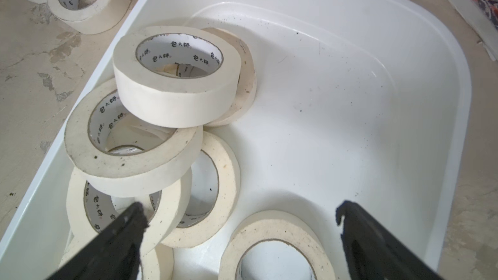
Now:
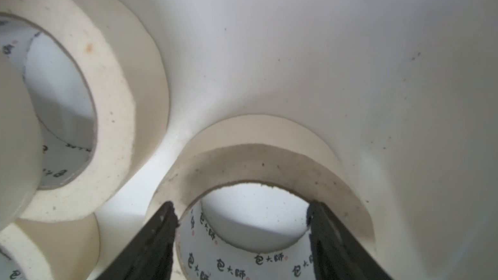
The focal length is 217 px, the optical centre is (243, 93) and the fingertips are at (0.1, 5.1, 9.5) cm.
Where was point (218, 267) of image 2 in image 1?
out of view
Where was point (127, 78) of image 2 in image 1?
[235, 180]
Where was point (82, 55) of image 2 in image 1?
[221, 168]
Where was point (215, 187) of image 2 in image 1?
[264, 239]
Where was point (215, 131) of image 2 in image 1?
[263, 214]
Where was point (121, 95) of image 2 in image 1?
[231, 187]
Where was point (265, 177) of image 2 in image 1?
[285, 238]
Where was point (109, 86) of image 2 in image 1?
[228, 182]
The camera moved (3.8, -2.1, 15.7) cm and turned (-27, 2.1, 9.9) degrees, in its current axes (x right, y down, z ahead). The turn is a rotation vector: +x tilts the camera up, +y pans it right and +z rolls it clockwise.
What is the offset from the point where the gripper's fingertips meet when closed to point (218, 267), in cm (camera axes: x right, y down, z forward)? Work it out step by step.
In image 1: out of view, so can't triangulate
Depth ≈ 13.7 cm
Right of the camera ≈ -1.6 cm
Down from the camera ≈ 10.3 cm
Offset = (right, down, depth) - fingertips = (-1.6, 10.3, 13.7) - (0.1, 5.1, 9.5) = (-1.7, 5.2, 4.2) cm
Between the fingers? no
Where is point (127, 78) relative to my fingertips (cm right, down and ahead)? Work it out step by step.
In image 1: (235, 180)
Lens distortion: small
Without the rotation = (235, 180) rotated by (27, -2.1, -9.9) degrees = (233, 75)
Disparity in x = 233 - 127 = 106 px
Pixels from centre = 233 - 243 = -10 px
Depth = (focal length × move right - pixels from centre × move ahead) / disparity = (217 × 3.8 - (-10) × 15.7) / 106 = (824.6 - (-157)) / 106 = 981.6 / 106 = 9.3 cm
Right of the camera = (x - centre x) × depth / focal length = (127 - 243) × 9.3 / 217 = -5.0 cm
Down from the camera = (y - centre y) × depth / focal length = (78 - 93) × 9.3 / 217 = -0.6 cm
Offset = (right, down, depth) - fingertips = (-5.0, -0.6, 9.3) - (0.1, 5.1, 9.5) = (-5.1, -5.7, -0.2) cm
Between the fingers? no
